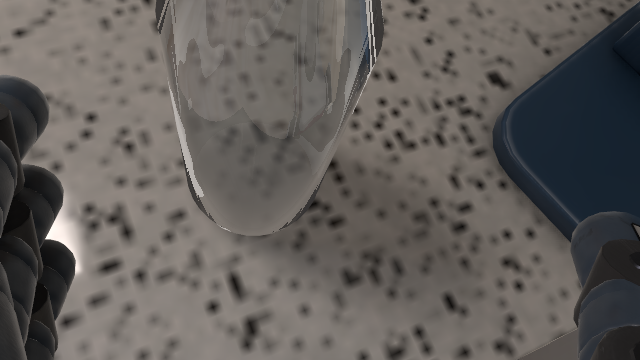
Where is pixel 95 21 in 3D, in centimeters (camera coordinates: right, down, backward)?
(-15.7, -11.1, -36.1)

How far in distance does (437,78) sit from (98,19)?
249mm

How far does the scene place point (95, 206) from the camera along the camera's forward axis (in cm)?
31.2

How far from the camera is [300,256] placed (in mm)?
321

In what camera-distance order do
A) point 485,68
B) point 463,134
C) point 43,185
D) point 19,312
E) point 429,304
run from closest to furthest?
point 19,312 < point 43,185 < point 429,304 < point 463,134 < point 485,68

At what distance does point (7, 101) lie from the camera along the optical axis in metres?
0.107

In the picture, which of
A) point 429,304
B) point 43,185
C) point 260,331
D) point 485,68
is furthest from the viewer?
point 485,68

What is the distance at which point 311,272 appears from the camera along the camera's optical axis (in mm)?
319

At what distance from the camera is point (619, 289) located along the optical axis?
0.106 meters

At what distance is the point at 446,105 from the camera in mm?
383

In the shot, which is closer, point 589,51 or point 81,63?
point 81,63

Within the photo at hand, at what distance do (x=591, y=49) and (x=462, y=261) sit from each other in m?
0.206

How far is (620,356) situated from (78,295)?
0.281 m

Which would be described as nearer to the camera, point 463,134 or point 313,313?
point 313,313

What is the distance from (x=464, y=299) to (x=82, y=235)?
0.237m

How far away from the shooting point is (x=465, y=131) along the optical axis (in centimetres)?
37.7

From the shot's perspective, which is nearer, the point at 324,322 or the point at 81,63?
the point at 324,322

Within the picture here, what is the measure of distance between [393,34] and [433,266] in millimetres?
182

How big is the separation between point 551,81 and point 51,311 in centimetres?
36.7

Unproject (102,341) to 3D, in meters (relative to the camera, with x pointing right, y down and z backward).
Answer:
(-0.120, 0.089, -0.285)

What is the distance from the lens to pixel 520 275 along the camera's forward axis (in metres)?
0.341

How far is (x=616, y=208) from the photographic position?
35.1 centimetres

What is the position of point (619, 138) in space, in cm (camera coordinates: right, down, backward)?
(21.7, -3.0, -37.5)
